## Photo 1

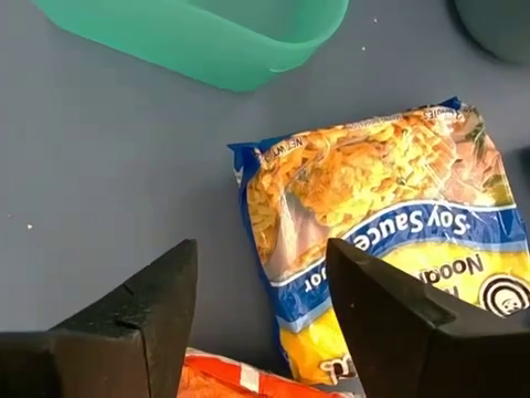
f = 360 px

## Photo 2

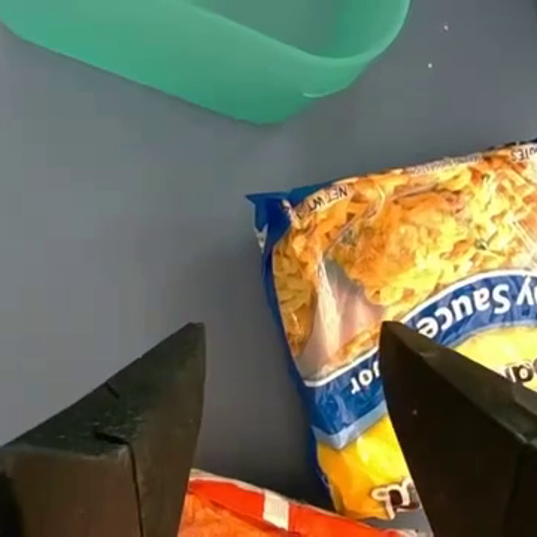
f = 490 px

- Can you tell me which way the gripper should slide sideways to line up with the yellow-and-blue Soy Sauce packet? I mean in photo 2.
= right
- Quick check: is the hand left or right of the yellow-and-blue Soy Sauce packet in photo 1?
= left
